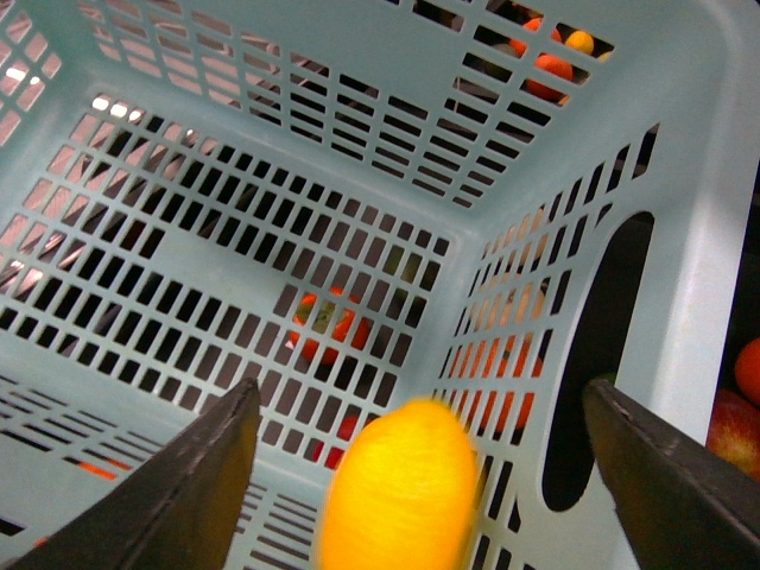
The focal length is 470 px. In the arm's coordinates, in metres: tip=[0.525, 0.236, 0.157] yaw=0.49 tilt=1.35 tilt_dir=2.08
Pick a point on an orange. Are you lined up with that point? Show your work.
Orange: pixel (399, 505)
Where the gripper would land, going straight down: (422, 562)
Error right in the picture ≈ -0.008 m
Error up in the picture ≈ 0.019 m
Picture right, in the arm's axes = (cos(yaw), sin(yaw)) = (cos(0.49), sin(0.49)) = (0.882, 0.471)
Picture up, in the arm's axes = (-sin(yaw), cos(yaw)) = (-0.471, 0.882)
Move = error right × picture right + error up × picture up = -0.008 × (0.882, 0.471) + 0.019 × (-0.471, 0.882) = (-0.016, 0.013) m
Goal = tip + move = (0.525, 0.236) + (-0.016, 0.013) = (0.509, 0.249) m
Length of the move = √((-0.016)² + 0.013²) = 0.021 m
Lined up (within 0.02 m)? 0.021 ≥ 0.02, so no
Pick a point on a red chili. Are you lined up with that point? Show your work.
Red chili: pixel (310, 355)
Where the gripper would land, going straight down: (422, 562)
Error right in the picture ≈ -0.069 m
Error up in the picture ≈ 0.149 m
Picture right, in the arm's axes = (cos(yaw), sin(yaw)) = (cos(0.49), sin(0.49)) = (0.882, 0.471)
Picture up, in the arm's axes = (-sin(yaw), cos(yaw)) = (-0.471, 0.882)
Move = error right × picture right + error up × picture up = -0.069 × (0.882, 0.471) + 0.149 × (-0.471, 0.882) = (-0.131, 0.099) m
Goal = tip + move = (0.525, 0.236) + (-0.131, 0.099) = (0.394, 0.335) m
Length of the move = √((-0.131)² + 0.099²) = 0.164 m
Lined up (within 0.02 m)? 0.164 ≥ 0.02, so no
